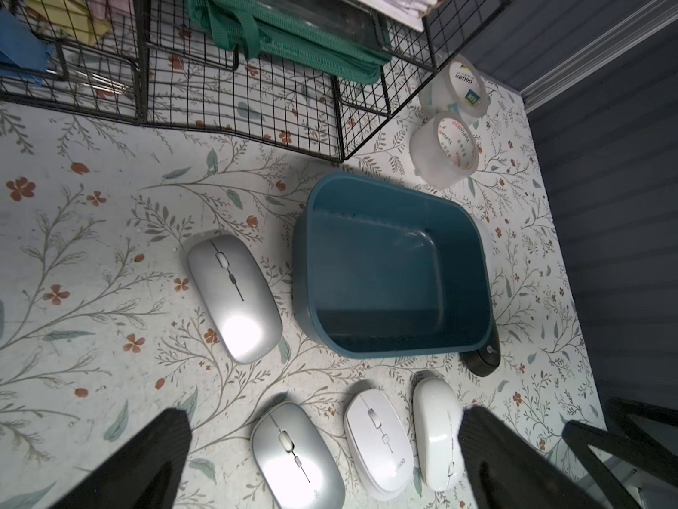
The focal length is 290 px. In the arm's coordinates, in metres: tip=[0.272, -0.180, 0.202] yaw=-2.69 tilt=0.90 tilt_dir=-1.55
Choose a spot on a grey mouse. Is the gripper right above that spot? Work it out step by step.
Grey mouse: at (291, 452)
Spot straight below the gripper: (221, 384)
Offset right in the picture ≈ 0.058 m
Offset up in the picture ≈ -0.052 m
Picture right, in the arm's axes = (cos(yaw), sin(yaw)) = (cos(-2.69), sin(-2.69)) = (-0.900, -0.436)
Picture up, in the arm's axes = (-sin(yaw), cos(yaw)) = (0.436, -0.900)
Move = offset right × picture right + offset up × picture up = 0.058 × (-0.900, -0.436) + (-0.052) × (0.436, -0.900) = (-0.075, 0.022) m
Goal = tip + move = (0.272, -0.180) + (-0.075, 0.022) = (0.197, -0.158) m
Length of the move = √((-0.075)² + 0.022²) = 0.078 m
Lined up (within 0.02 m)? 0.078 ≥ 0.02, so no
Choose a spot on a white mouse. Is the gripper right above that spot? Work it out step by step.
White mouse: at (377, 436)
Spot straight below the gripper: (221, 384)
Offset right in the picture ≈ 0.146 m
Offset up in the picture ≈ -0.047 m
Picture right, in the arm's axes = (cos(yaw), sin(yaw)) = (cos(-2.69), sin(-2.69)) = (-0.900, -0.436)
Picture up, in the arm's axes = (-sin(yaw), cos(yaw)) = (0.436, -0.900)
Move = offset right × picture right + offset up × picture up = 0.146 × (-0.900, -0.436) + (-0.047) × (0.436, -0.900) = (-0.152, -0.021) m
Goal = tip + move = (0.272, -0.180) + (-0.152, -0.021) = (0.120, -0.201) m
Length of the move = √((-0.152)² + (-0.021)²) = 0.153 m
Lined up (within 0.02 m)? 0.153 ≥ 0.02, so no
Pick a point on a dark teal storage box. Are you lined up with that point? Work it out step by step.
Dark teal storage box: at (391, 289)
Spot straight below the gripper: (221, 384)
Offset right in the picture ≈ 0.190 m
Offset up in the picture ≈ 0.096 m
Picture right, in the arm's axes = (cos(yaw), sin(yaw)) = (cos(-2.69), sin(-2.69)) = (-0.900, -0.436)
Picture up, in the arm's axes = (-sin(yaw), cos(yaw)) = (0.436, -0.900)
Move = offset right × picture right + offset up × picture up = 0.190 × (-0.900, -0.436) + 0.096 × (0.436, -0.900) = (-0.129, -0.169) m
Goal = tip + move = (0.272, -0.180) + (-0.129, -0.169) = (0.143, -0.349) m
Length of the move = √((-0.129)² + (-0.169)²) = 0.213 m
Lined up (within 0.02 m)? 0.213 ≥ 0.02, so no
